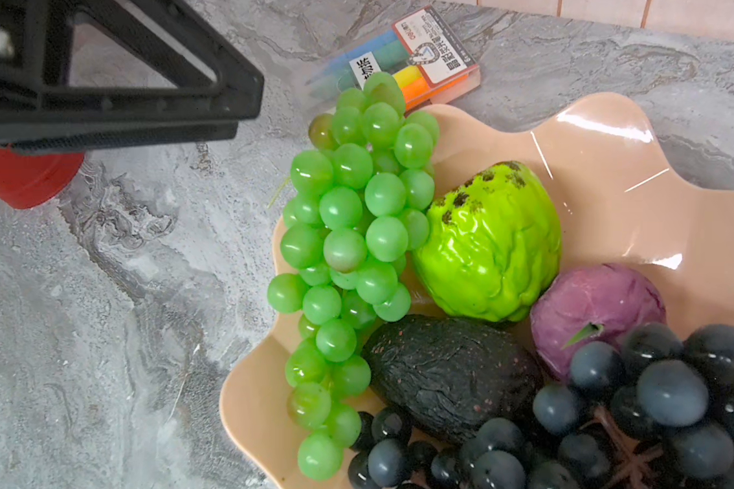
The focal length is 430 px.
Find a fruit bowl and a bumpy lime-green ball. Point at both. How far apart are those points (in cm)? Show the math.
Fruit bowl: at (727, 249), depth ~ 19.1 cm
Bumpy lime-green ball: at (489, 255), depth ~ 19.1 cm
Gap across the image ~ 10.5 cm
Depth gap = 19.1 - 19.1 = 0.0 cm
Straight-line distance = sqrt(gap across the image**2 + depth gap**2) = sqrt(10.5**2 + 0.0**2) = 10.5 cm
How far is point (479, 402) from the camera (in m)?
0.18
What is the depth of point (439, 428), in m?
0.19
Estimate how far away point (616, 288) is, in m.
0.18
